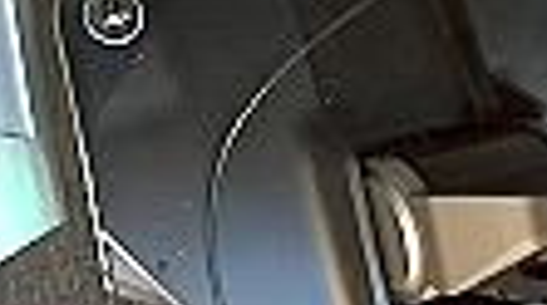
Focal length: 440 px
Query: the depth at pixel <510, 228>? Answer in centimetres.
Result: around 27.3 centimetres
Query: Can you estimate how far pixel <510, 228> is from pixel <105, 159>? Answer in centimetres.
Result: around 31.4 centimetres
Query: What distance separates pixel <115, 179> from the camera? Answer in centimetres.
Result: around 38.5 centimetres
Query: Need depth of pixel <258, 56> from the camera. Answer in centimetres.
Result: around 43.4 centimetres
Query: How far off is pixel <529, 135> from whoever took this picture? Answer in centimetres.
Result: around 39.9 centimetres
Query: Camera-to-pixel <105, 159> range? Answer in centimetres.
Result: around 38.5 centimetres
